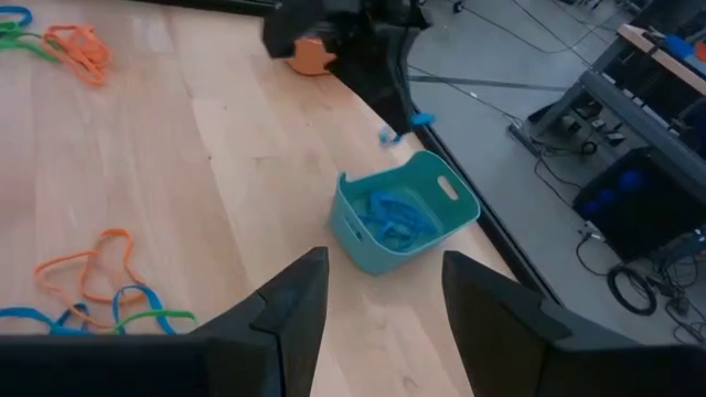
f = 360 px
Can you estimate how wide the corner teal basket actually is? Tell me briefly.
The corner teal basket has a width of 9.9 centimetres.
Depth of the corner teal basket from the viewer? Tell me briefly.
Relative to the camera, the corner teal basket sits at a depth of 44.2 centimetres.
